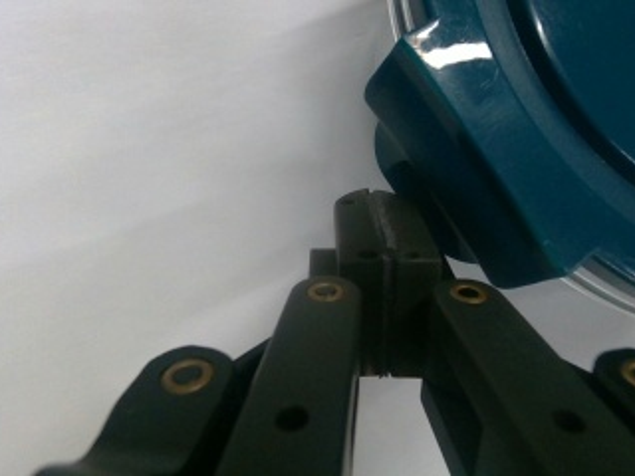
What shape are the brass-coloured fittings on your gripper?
They are round, like small rings.
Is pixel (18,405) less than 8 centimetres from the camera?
No
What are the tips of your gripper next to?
They are next to the clip of a teal lid.
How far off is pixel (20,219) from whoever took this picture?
Approximately 13.1 centimetres.
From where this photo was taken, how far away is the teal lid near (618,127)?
Looks like 8.5 centimetres.
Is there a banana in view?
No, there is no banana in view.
